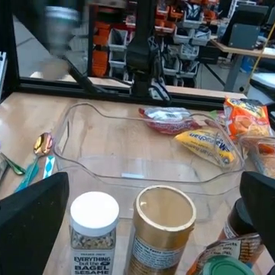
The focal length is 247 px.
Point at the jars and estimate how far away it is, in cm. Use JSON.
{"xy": [147, 224], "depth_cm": 20.4}
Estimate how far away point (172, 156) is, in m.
0.501
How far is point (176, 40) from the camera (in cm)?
206.8
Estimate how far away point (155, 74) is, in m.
0.675
